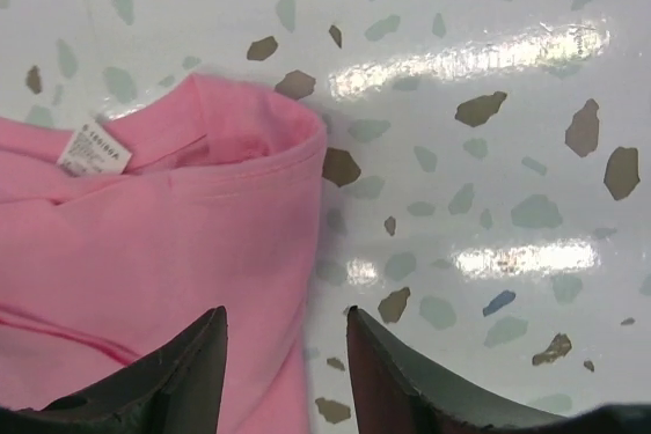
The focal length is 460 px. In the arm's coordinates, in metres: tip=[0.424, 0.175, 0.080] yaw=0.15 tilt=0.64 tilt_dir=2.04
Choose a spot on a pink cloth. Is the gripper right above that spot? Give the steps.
Pink cloth: at (52, 277)
Where the gripper would land: (316, 270)
Error right in the picture ≈ -0.148 m
Error up in the picture ≈ -0.016 m
Picture right, in the arm's axes = (cos(yaw), sin(yaw)) = (cos(0.15), sin(0.15)) = (0.989, 0.149)
Picture up, in the arm's axes = (-sin(yaw), cos(yaw)) = (-0.149, 0.989)
Move = error right · picture right + error up · picture up = -0.148 · (0.989, 0.149) + (-0.016) · (-0.149, 0.989) = (-0.144, -0.038) m
New position = tip + move = (0.424, 0.175) + (-0.144, -0.038) = (0.280, 0.137) m
Distance to move = √((-0.144)² + (-0.038)²) = 0.149 m
Lined up (within 0.02 m)? 0.149 ≥ 0.02, so no
